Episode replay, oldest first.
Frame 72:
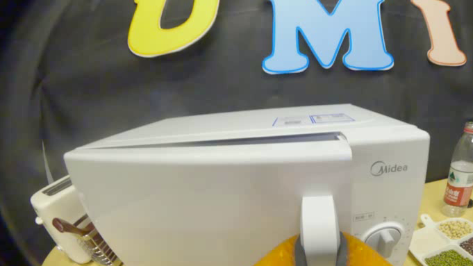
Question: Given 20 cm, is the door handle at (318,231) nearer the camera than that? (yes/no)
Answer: yes

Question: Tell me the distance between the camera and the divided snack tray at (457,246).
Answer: 18.2 cm

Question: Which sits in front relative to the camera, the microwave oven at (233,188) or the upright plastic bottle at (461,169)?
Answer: the microwave oven

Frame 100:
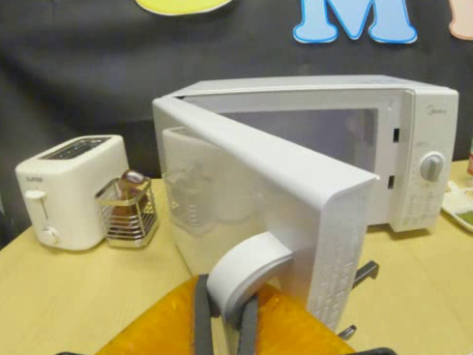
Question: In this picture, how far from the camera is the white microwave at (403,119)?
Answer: 39.1 cm

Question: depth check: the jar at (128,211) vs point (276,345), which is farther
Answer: the jar at (128,211)

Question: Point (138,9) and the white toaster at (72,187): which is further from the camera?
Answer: point (138,9)

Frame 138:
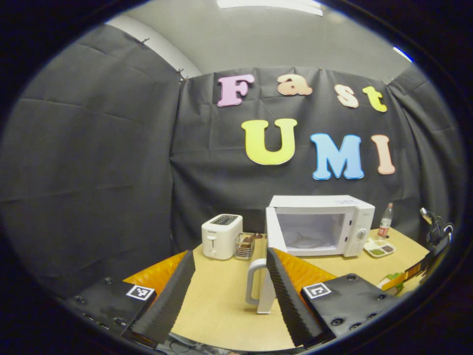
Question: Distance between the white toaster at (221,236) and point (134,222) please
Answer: 49.7 cm

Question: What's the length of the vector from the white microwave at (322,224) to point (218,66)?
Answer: 300.4 cm

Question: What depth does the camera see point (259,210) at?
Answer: 89.8 cm

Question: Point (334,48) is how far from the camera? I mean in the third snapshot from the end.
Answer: 49.7 cm

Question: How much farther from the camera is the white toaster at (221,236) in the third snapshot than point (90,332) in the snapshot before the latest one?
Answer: 26.6 cm

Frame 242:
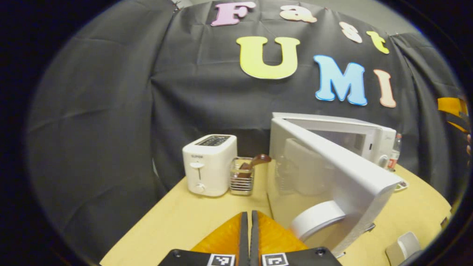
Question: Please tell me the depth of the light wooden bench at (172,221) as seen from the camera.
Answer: 29.2 cm

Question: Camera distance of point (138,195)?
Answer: 59.7 cm

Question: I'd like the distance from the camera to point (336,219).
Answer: 7.7 cm

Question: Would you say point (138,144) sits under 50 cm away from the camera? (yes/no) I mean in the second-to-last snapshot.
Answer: no

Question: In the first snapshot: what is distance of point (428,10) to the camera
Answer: 40.3 cm

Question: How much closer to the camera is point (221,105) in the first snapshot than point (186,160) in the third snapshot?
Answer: 39.5 cm

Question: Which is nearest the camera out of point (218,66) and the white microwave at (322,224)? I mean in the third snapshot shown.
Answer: the white microwave at (322,224)

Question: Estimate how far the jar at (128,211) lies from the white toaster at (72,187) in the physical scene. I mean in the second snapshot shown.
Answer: 10.3 cm

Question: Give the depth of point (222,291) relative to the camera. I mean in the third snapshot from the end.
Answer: 12.3 cm

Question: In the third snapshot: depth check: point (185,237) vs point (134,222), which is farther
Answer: point (185,237)

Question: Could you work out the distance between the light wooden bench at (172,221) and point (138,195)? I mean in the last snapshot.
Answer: 47.6 cm

